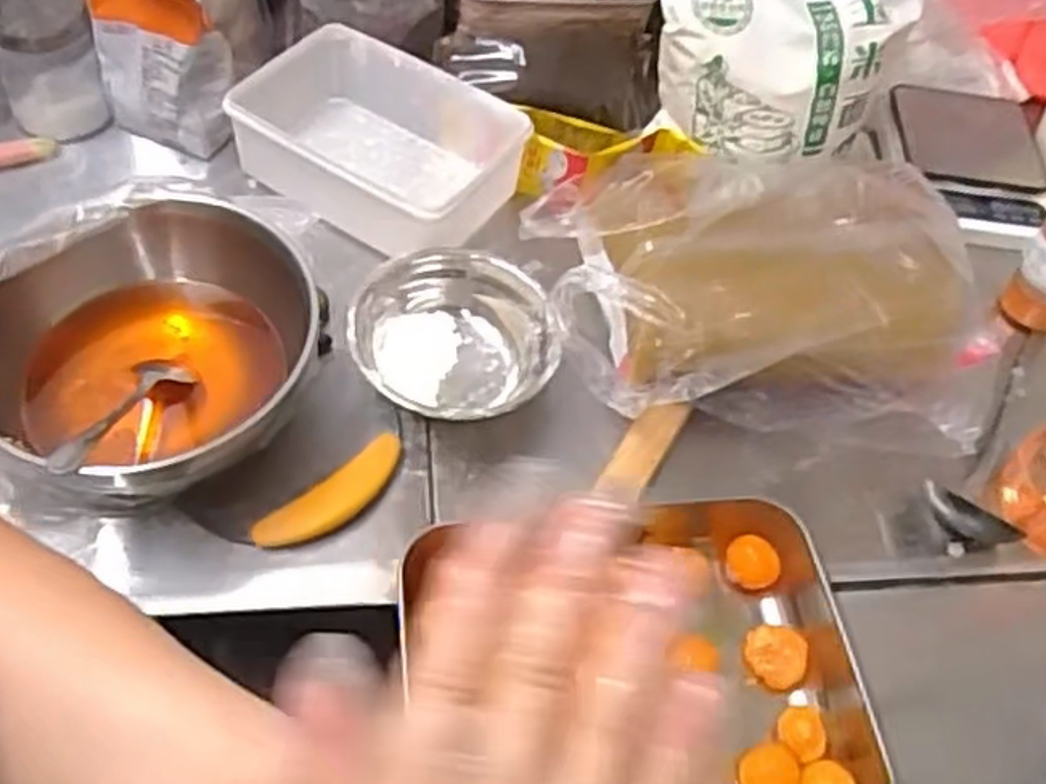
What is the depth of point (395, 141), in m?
0.761
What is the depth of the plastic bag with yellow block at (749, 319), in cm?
72.6
